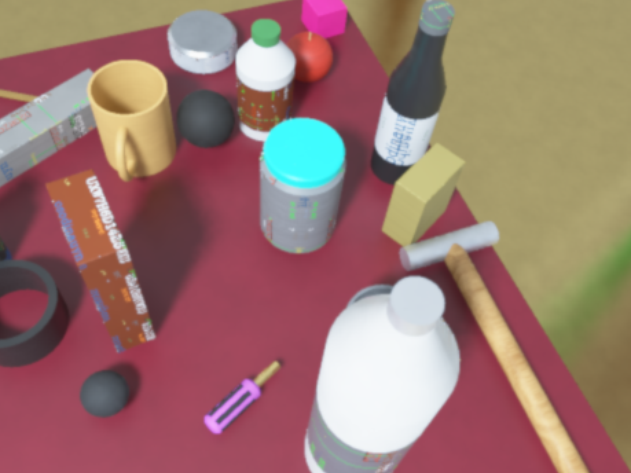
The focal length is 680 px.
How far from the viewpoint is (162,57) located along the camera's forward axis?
88.4 centimetres

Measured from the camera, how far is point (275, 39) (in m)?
0.718

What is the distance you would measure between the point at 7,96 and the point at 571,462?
0.741m

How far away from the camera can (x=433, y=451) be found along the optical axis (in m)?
0.639

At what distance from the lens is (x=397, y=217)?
72.8 cm

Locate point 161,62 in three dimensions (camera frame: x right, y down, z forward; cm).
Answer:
(-19.7, -22.2, 87.8)

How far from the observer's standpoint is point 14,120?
76.1cm

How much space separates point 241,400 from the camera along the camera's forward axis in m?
0.630

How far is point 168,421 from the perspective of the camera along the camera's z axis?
0.637 m

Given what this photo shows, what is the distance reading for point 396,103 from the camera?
69.9 cm

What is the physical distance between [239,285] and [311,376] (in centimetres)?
12.5

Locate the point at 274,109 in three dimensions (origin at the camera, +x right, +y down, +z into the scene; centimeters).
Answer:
(-4.7, -14.5, 78.0)

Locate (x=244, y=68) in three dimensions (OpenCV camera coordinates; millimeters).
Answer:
(-77, -182, 742)

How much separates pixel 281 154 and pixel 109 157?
23.9 centimetres

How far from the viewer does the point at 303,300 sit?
0.714 metres
